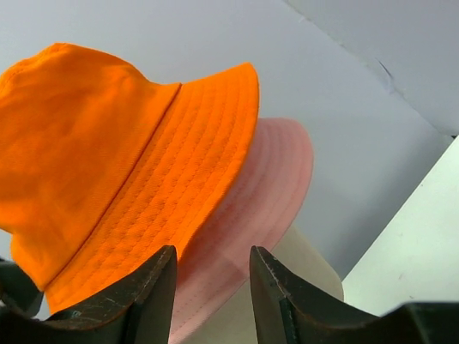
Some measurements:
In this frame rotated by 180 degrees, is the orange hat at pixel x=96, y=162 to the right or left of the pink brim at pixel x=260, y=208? right
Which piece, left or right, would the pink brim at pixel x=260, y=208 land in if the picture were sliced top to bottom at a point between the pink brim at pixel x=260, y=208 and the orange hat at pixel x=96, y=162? right
